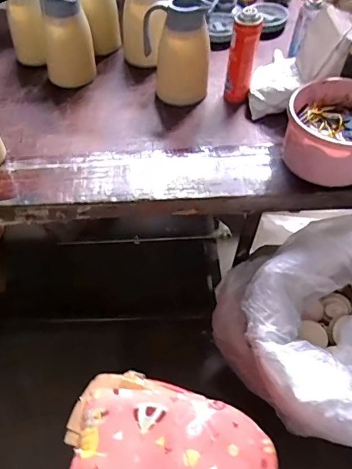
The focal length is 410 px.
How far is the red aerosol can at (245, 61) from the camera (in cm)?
106.2
